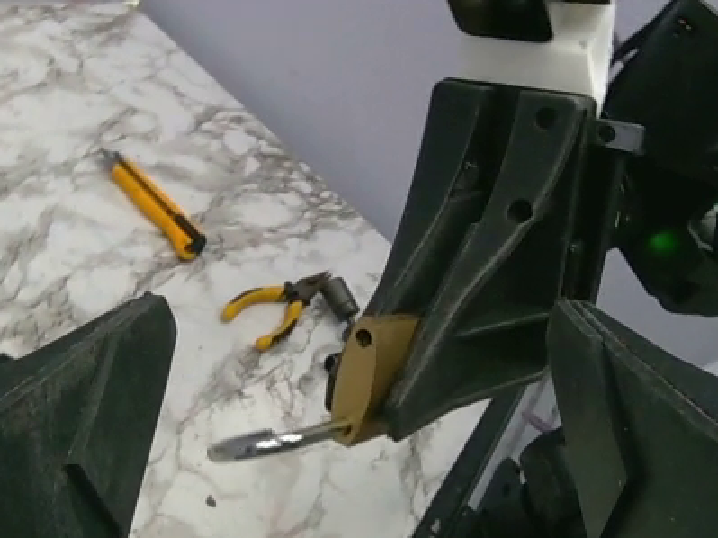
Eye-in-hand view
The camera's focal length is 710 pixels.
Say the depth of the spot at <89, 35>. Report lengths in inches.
about 33.7 in
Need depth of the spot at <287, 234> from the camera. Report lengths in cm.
about 80.1 cm
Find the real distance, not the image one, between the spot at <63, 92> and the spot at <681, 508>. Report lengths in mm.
about 787 mm
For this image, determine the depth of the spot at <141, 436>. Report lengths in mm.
about 135 mm
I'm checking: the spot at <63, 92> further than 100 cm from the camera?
no
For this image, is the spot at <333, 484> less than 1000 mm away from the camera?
yes
